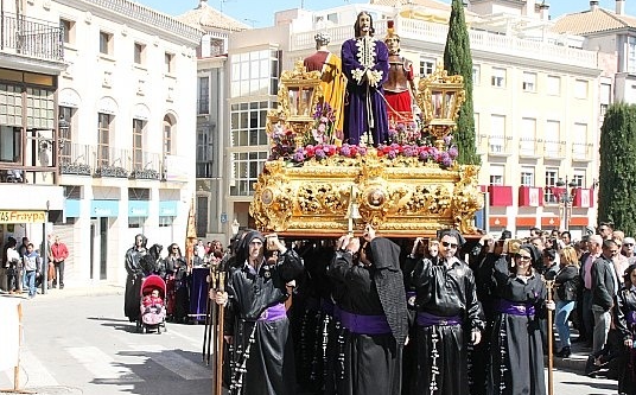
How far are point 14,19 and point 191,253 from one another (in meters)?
12.1

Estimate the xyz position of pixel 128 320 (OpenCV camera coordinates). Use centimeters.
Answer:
(-380, 248, 1968)

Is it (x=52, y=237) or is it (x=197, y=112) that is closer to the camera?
(x=52, y=237)

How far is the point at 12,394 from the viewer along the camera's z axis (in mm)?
11352

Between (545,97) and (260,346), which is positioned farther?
(545,97)

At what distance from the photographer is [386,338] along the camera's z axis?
30.0ft

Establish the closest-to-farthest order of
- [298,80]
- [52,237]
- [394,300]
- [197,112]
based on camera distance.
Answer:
[394,300], [298,80], [52,237], [197,112]

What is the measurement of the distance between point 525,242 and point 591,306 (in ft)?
14.4

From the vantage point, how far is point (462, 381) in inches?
377

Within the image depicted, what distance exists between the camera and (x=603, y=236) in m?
14.5

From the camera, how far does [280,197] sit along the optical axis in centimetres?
993

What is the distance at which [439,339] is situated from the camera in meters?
9.54

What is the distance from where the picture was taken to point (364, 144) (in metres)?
11.0

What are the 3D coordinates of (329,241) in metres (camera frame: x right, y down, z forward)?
(0.13, 0.51, 11.41)

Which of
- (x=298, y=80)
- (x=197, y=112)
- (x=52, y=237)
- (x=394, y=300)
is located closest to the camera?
(x=394, y=300)

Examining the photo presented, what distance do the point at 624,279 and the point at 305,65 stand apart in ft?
14.4

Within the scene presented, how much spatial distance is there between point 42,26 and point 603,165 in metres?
27.9

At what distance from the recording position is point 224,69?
48.1 m

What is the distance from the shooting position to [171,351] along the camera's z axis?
15003 millimetres

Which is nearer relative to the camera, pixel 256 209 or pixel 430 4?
pixel 256 209

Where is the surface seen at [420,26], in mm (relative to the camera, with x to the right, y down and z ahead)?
(4675, -7782, 44326)

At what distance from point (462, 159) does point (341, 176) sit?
24.9 metres

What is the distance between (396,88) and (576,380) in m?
4.56
